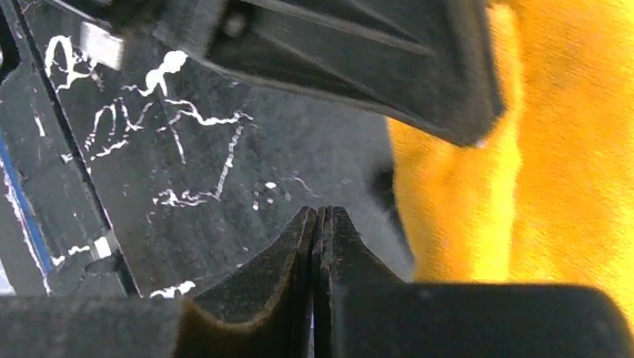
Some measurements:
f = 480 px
[INFO] viewer distance to the spot at pixel column 378, row 249: 0.177 meters
[INFO] the spot at pixel column 130, row 277 distance from lens: 0.266 meters
[INFO] the spot at pixel column 314, row 1 camera range: 0.100 meters
